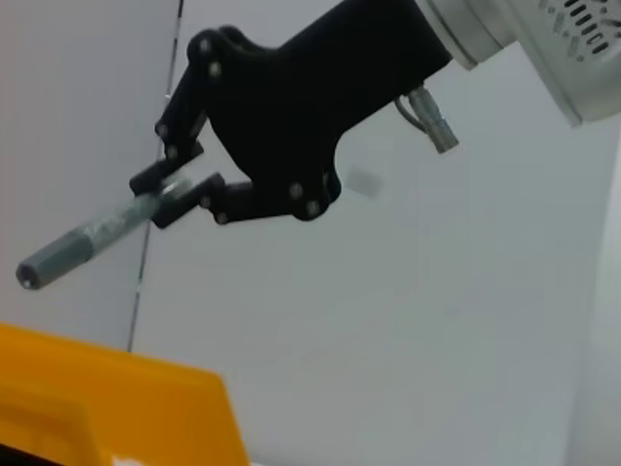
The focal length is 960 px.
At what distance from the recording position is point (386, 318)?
0.82 meters

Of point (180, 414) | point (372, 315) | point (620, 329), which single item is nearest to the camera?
point (180, 414)

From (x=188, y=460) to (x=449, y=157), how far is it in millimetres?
377

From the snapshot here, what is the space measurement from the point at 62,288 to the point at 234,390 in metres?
0.18

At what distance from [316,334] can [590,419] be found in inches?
65.80

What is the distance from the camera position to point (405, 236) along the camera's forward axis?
82.1 centimetres

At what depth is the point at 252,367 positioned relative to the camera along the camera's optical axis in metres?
0.86

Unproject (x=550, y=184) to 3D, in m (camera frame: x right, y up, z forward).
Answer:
(0.195, 0.040, 0.792)

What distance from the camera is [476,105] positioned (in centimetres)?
80.8

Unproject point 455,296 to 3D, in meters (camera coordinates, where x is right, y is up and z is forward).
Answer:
(0.122, -0.053, 0.809)

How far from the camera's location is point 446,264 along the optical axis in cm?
81.2

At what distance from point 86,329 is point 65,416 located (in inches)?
15.81

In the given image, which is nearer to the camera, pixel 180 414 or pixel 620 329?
pixel 180 414

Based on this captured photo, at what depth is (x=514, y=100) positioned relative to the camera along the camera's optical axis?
0.80 metres

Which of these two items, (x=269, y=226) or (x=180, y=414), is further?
(x=269, y=226)

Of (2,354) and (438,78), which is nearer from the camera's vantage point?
(2,354)

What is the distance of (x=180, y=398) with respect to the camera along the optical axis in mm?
550

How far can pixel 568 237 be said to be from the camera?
78.8 cm

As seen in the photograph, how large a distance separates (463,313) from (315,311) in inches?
5.05

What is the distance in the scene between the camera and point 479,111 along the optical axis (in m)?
0.81

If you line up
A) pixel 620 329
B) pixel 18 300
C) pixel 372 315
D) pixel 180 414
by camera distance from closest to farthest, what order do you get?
pixel 180 414
pixel 18 300
pixel 372 315
pixel 620 329

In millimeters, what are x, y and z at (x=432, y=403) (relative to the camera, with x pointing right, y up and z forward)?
(103, -144, 811)

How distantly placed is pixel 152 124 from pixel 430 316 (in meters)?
0.30
